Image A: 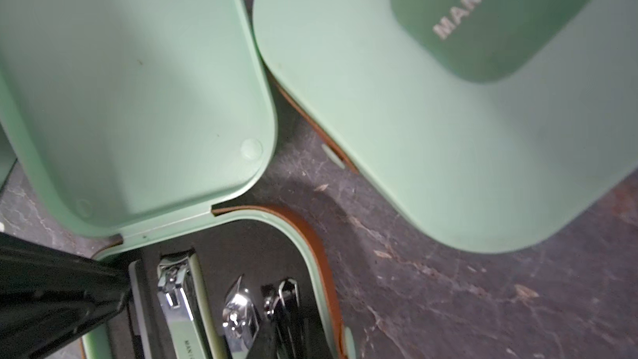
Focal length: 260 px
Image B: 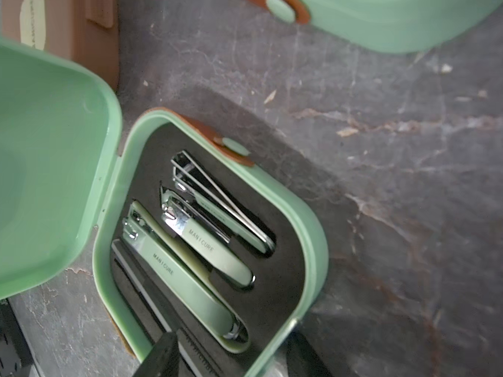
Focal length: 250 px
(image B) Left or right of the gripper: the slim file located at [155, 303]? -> Left.
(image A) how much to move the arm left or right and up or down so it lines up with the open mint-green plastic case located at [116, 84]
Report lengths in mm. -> 68 mm left, 77 mm up.
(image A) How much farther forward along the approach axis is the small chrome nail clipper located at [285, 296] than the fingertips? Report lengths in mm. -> Approx. 11 mm.
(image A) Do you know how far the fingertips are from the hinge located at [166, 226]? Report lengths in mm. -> Approx. 65 mm.
